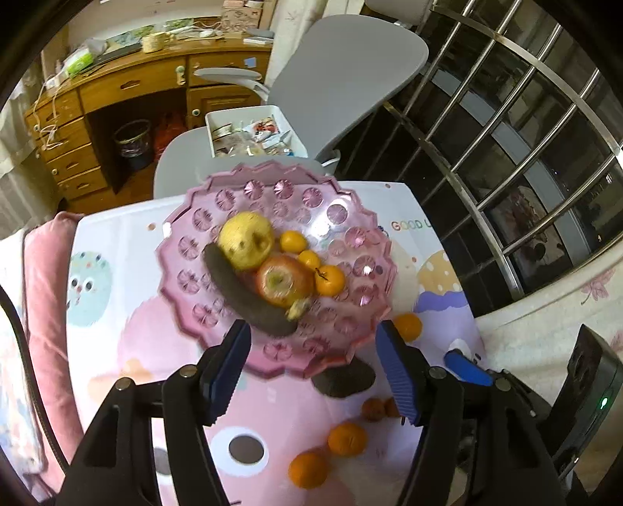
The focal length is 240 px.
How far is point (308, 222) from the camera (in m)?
0.34
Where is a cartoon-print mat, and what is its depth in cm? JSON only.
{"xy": [129, 350], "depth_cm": 21.9}
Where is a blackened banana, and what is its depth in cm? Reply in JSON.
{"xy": [245, 296], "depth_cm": 24.7}
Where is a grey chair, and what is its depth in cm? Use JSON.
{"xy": [343, 74], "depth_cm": 42.5}
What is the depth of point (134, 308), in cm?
24.3
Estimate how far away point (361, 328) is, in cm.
24.9
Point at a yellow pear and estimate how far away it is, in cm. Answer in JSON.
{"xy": [245, 239], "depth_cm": 25.8}
